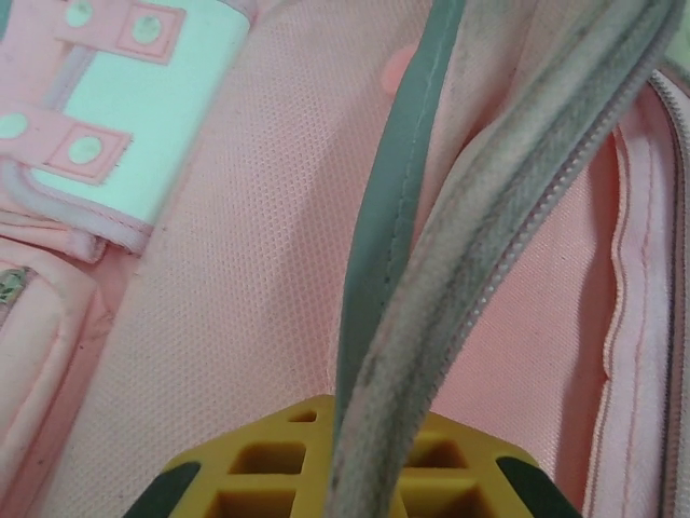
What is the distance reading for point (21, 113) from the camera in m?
0.17

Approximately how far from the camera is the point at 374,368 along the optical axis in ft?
0.20

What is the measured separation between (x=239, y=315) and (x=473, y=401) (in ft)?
0.23

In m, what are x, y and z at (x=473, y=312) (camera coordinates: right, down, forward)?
(0.020, 0.008, 0.062)

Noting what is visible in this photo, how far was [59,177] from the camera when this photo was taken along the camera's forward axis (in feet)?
0.50

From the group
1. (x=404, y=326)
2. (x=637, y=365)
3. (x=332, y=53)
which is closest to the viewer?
(x=404, y=326)

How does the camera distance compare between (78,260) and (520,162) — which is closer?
(520,162)

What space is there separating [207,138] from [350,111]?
5.2 centimetres

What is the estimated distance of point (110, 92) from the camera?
16.5 cm

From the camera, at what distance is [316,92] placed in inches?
5.56

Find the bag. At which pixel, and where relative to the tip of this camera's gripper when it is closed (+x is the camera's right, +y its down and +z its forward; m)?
(248, 269), offset (-0.028, -0.030, 0.031)

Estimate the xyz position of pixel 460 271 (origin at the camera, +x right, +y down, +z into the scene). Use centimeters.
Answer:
(1.8, 0.2, 6.1)

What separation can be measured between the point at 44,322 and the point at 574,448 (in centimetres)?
15.9

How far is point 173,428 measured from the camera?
0.11 m

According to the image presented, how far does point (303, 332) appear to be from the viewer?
4.60 inches

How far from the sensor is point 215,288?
0.13 meters

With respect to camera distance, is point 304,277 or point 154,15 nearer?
point 304,277

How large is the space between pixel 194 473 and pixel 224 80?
13.9cm
